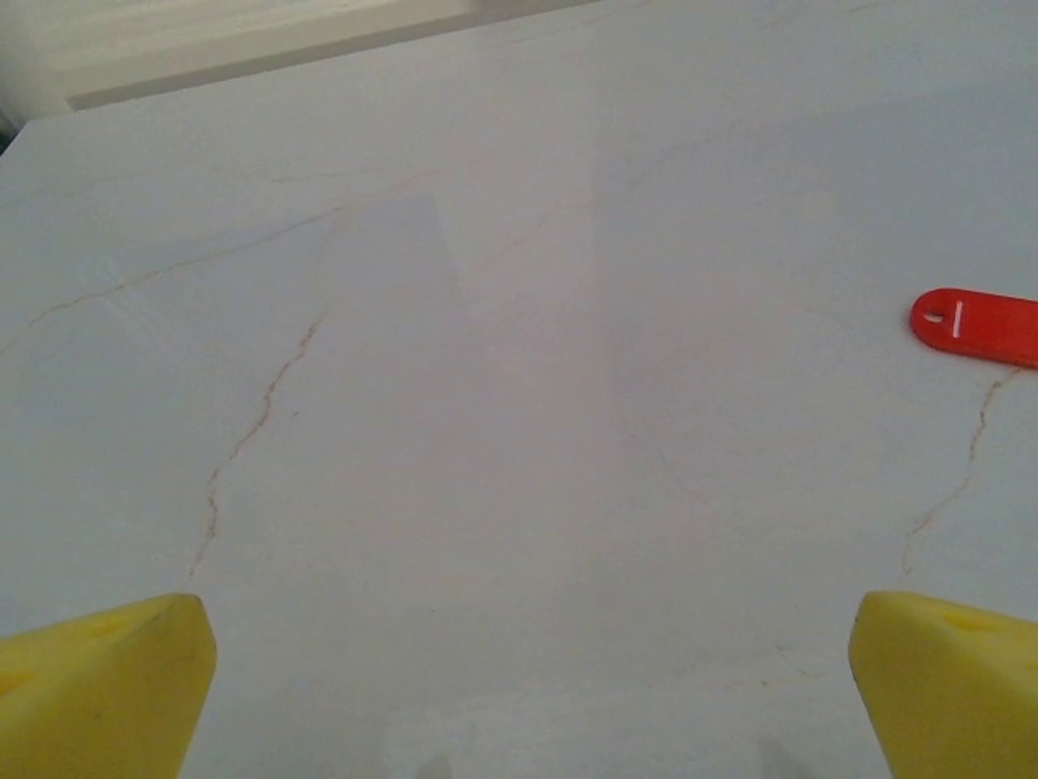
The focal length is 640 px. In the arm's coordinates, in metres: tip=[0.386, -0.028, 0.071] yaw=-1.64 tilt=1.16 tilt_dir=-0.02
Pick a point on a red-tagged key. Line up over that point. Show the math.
Red-tagged key: at (967, 323)
Where the gripper would land: (567, 720)
Error right in the picture ≈ 0.118 m
Error up in the picture ≈ 0.093 m
Picture right, in the arm's axes = (cos(yaw), sin(yaw)) = (cos(-1.64), sin(-1.64)) = (-0.069, -0.998)
Picture up, in the arm's axes = (-sin(yaw), cos(yaw)) = (0.998, -0.069)
Move = error right × picture right + error up × picture up = 0.118 × (-0.069, -0.998) + 0.093 × (0.998, -0.069) = (0.085, -0.124) m
Goal = tip + move = (0.386, -0.028) + (0.085, -0.124) = (0.471, -0.152) m
Length of the move = √(0.085² + (-0.124)²) = 0.150 m
Lined up before the move (within 0.02 m)? 0.150 ≥ 0.02, so no
